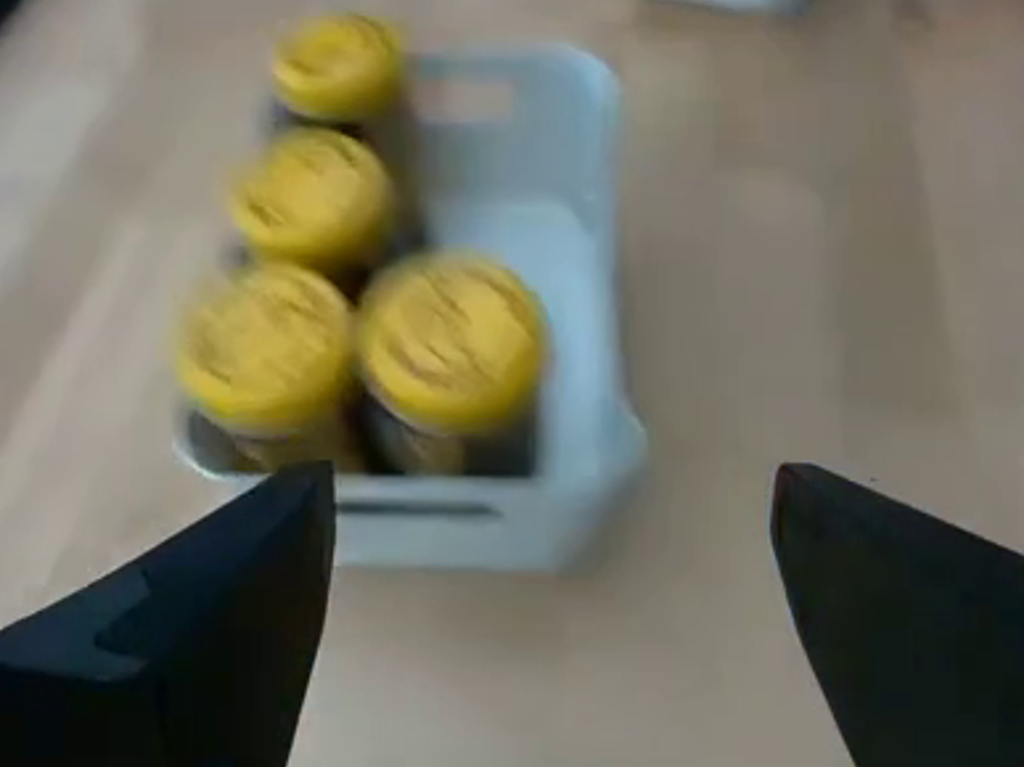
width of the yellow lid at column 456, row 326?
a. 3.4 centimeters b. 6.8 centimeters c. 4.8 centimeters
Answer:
c
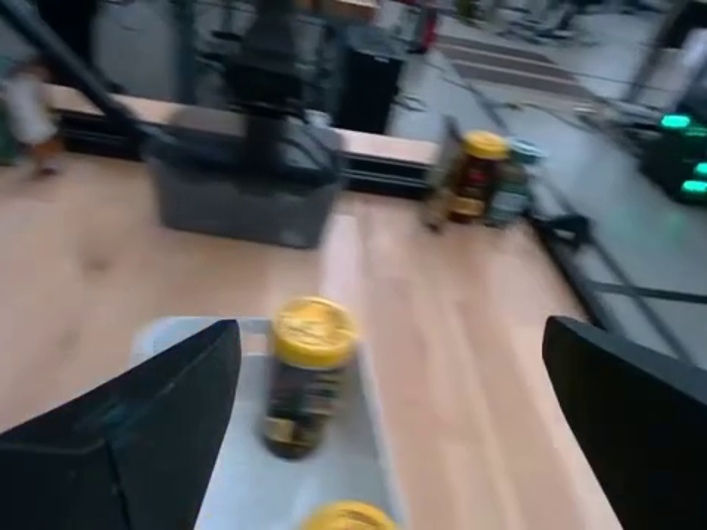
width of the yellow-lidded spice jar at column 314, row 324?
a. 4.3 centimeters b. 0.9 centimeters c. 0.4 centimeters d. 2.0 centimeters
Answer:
a
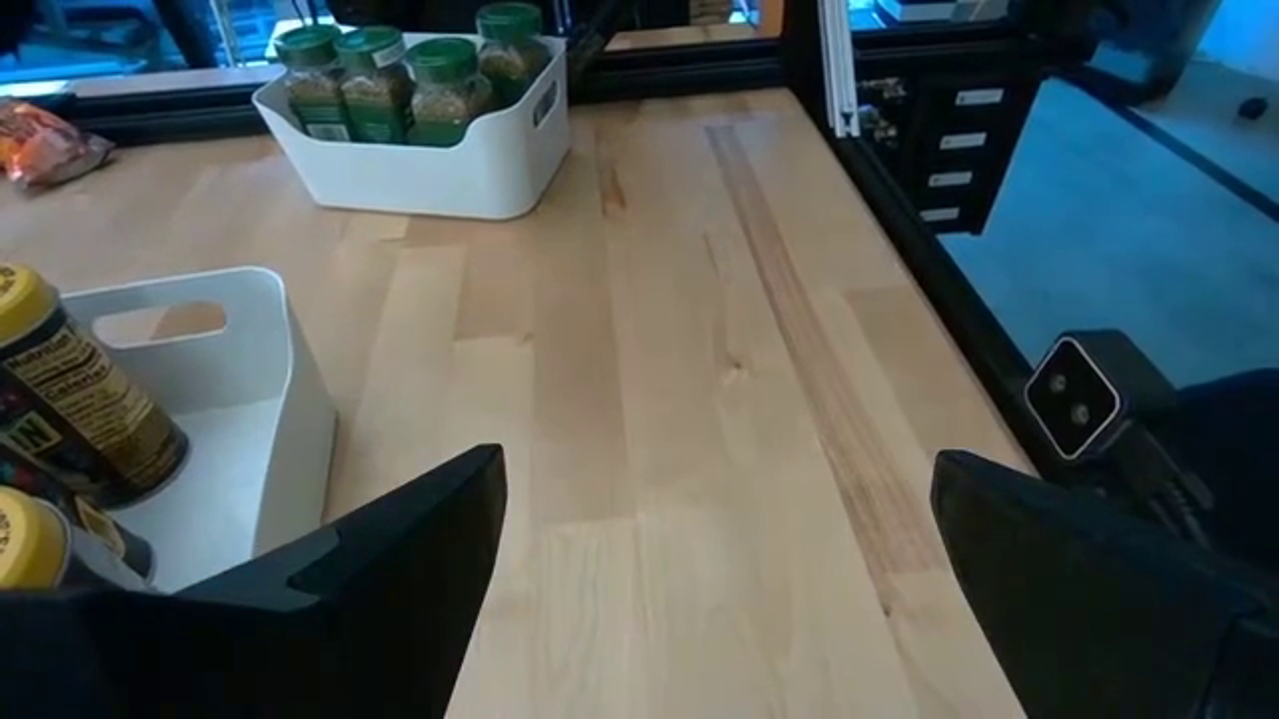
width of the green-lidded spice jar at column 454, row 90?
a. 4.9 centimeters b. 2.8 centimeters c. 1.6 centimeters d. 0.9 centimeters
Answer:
a
